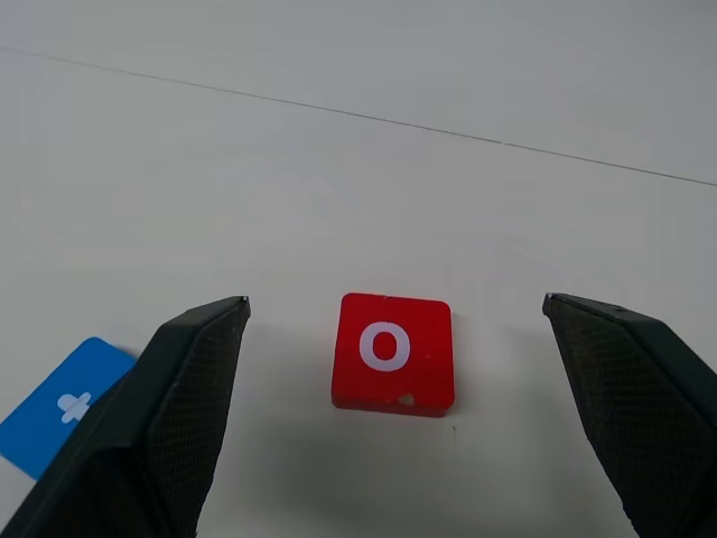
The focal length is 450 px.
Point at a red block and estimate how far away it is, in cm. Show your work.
Pixel: (394, 342)
Edge pixels: (336, 349), (452, 360)
Apparent size = √((452 − 336)² + (360 − 349)²) = 117 px
True size ≈ 3.0 cm
Depth = focal length × true size / apparent size = 450 × 3.0 / 117 = 11.5 cm
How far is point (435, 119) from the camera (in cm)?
19.7
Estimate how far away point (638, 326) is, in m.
0.074
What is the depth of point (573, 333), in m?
0.091
